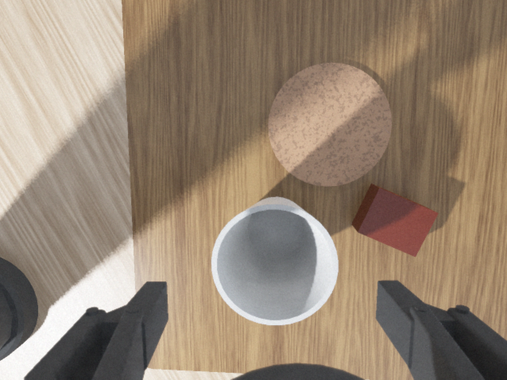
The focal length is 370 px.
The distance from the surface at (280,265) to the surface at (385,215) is 82 millimeters.
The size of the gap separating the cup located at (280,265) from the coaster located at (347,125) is 17 millimeters.
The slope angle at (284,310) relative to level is 82 degrees.
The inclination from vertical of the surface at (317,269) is 7 degrees.
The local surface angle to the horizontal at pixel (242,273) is 82 degrees.
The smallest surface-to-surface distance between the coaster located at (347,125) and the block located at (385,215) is 9 millimeters.
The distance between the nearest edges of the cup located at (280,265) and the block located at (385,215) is 30 millimeters.
